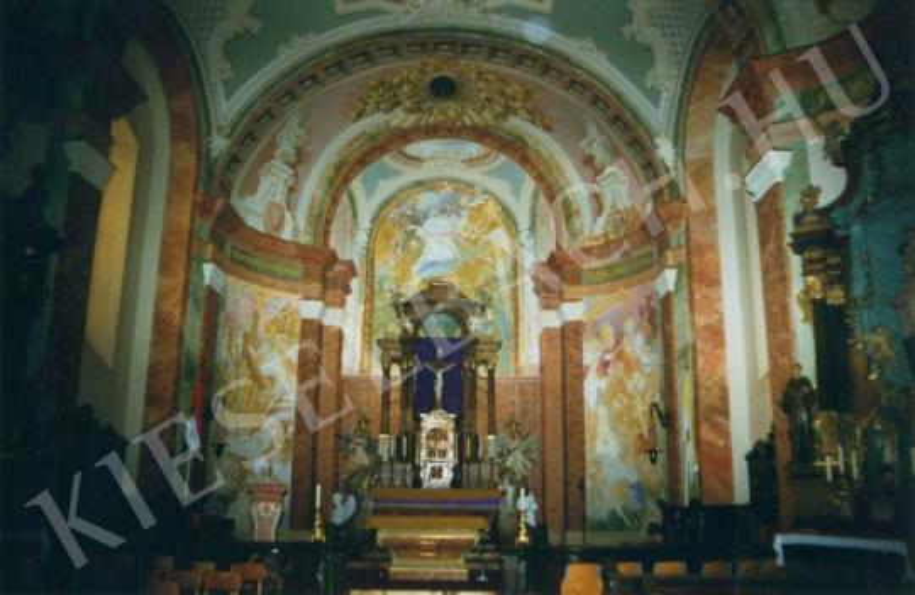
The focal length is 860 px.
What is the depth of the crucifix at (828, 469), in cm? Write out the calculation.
Opposite edges: (822, 456), (839, 479)
True size ≈ 28.5 cm
Apparent size = √((839 − 822)² + (479 − 456)²) = 29 px
Depth = focal length × true size / apparent size = 860 × 28.5 / 29 = 845.2 cm
